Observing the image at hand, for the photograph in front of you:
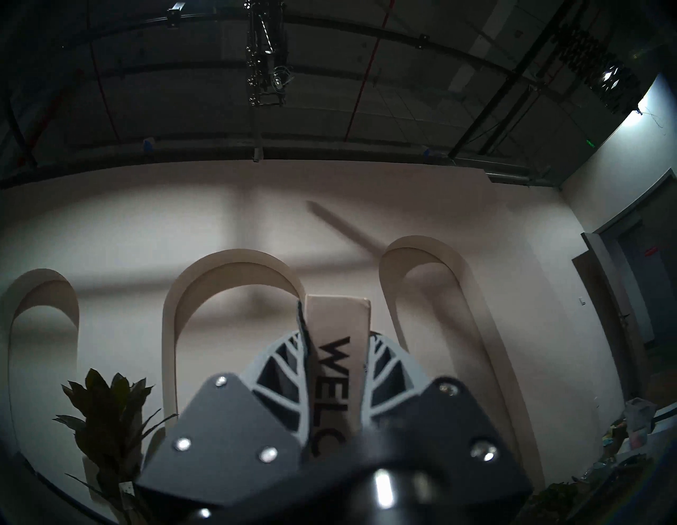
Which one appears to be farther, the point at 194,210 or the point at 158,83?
the point at 158,83

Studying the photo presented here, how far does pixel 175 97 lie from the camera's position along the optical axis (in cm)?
284.5

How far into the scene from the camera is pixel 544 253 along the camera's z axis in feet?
8.26

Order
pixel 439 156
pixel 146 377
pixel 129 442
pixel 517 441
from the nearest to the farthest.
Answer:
pixel 129 442
pixel 146 377
pixel 517 441
pixel 439 156

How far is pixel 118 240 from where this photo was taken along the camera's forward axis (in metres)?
1.41

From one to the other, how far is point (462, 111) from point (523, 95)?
1.41 metres

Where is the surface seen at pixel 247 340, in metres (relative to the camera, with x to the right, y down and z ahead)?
(-0.523, 0.461, 1.517)

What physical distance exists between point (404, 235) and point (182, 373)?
5.616 feet

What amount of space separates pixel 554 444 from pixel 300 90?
447.5 cm

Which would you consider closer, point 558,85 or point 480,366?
point 480,366

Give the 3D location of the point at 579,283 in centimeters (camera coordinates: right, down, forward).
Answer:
(272.5, 21.9, 244.4)

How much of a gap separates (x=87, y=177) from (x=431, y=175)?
9.299 feet

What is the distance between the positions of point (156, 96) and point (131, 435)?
11.899ft

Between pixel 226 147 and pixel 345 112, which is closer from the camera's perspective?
pixel 226 147

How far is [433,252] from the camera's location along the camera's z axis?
209.9cm

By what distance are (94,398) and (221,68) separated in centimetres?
347.5

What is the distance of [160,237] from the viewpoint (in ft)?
4.88

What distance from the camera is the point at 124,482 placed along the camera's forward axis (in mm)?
777

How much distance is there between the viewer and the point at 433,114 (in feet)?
13.07

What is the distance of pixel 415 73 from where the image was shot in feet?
10.93

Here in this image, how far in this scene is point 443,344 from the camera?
1778 millimetres

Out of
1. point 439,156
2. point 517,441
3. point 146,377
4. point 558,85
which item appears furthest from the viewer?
point 558,85

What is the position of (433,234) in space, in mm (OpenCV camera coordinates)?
(777, -232, 1991)
